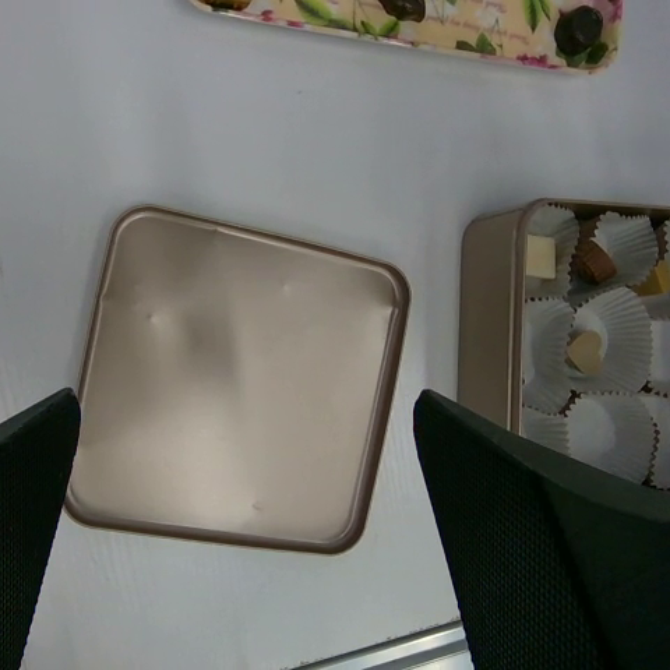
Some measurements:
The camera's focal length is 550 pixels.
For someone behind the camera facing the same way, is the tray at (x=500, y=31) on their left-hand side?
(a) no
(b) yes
a
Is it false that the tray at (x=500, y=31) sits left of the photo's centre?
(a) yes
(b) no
a
